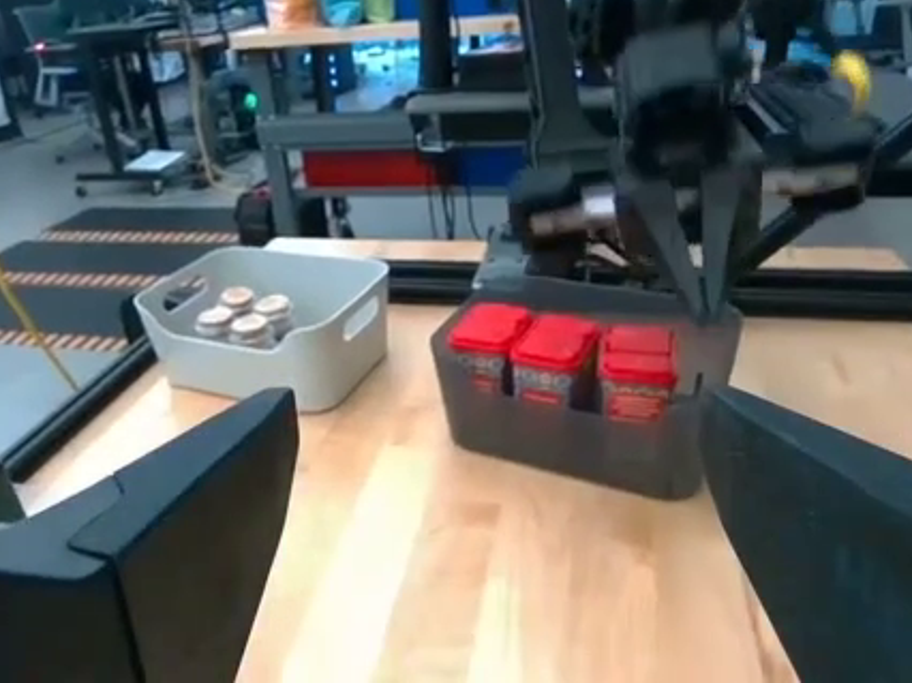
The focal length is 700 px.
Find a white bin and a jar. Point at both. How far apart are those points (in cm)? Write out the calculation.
White bin: pixel (326, 354), depth ~ 53.7 cm
Jar: pixel (275, 307), depth ~ 61.0 cm
Difference across the image ~ 6.6 cm
Depth difference = 61.0 - 53.7 = 7.3 cm
Distance = sqrt(difference across the image**2 + depth difference**2) = sqrt(6.6**2 + 7.3**2) = 9.8 cm
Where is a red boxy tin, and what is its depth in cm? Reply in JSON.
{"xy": [489, 330], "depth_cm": 48.4}
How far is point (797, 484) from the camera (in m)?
0.079
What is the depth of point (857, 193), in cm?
36.6
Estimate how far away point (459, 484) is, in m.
0.470
